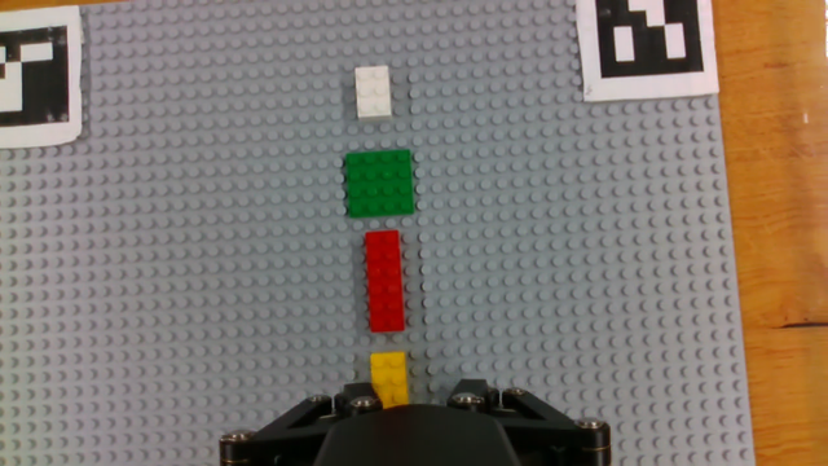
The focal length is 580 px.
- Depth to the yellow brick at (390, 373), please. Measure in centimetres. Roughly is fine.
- about 27 centimetres
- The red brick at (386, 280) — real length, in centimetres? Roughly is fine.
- about 5 centimetres
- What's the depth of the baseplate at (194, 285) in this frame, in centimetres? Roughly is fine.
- about 28 centimetres
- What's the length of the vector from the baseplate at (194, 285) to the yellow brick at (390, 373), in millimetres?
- about 104 millimetres
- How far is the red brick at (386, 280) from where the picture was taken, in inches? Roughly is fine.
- about 11 inches
